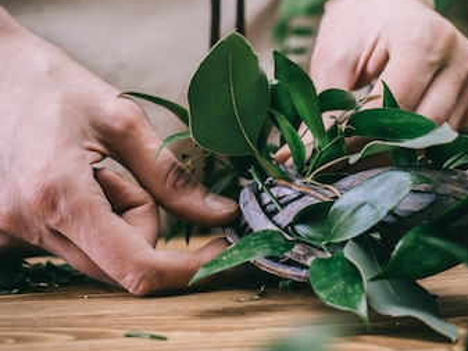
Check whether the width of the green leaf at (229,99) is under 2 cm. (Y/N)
N
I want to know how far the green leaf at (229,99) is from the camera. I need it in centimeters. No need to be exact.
63 cm
